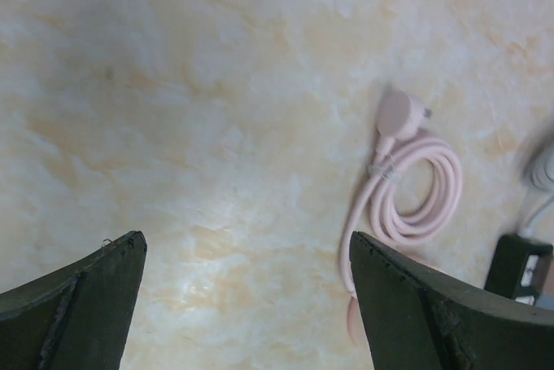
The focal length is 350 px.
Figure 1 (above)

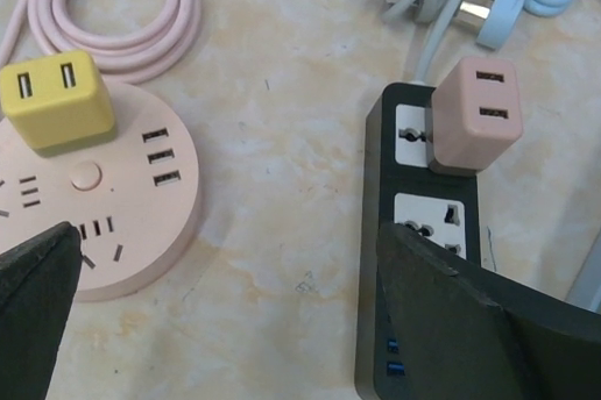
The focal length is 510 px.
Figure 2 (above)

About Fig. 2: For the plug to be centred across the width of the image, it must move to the right.
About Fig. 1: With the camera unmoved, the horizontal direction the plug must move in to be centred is left.
